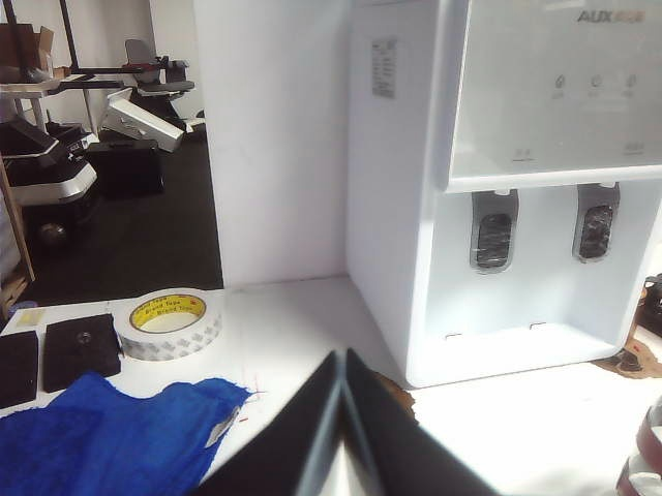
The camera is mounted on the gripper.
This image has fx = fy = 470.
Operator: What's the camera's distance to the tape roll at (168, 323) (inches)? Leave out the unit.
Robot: 21.9
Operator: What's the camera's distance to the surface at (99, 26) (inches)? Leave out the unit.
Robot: 146.5
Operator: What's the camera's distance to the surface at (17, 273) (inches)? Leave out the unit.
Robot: 82.7
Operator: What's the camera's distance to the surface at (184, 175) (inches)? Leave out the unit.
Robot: 137.0
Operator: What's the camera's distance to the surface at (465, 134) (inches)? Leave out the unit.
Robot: 13.8
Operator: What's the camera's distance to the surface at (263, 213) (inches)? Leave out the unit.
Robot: 24.0
